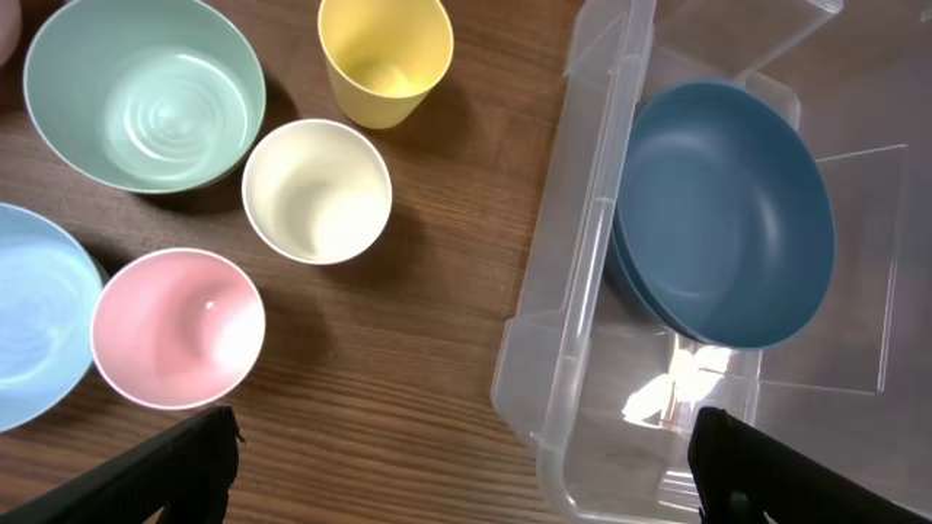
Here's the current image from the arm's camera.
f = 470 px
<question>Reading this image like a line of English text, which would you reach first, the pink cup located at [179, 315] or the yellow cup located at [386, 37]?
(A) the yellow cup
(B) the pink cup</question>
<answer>(B)</answer>
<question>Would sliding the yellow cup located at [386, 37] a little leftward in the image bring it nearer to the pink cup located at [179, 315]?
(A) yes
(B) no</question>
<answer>(A)</answer>
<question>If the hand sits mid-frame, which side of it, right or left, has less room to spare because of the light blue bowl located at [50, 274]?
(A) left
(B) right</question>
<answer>(A)</answer>
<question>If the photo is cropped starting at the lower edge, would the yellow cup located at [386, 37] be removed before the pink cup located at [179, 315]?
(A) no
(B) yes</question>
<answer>(A)</answer>
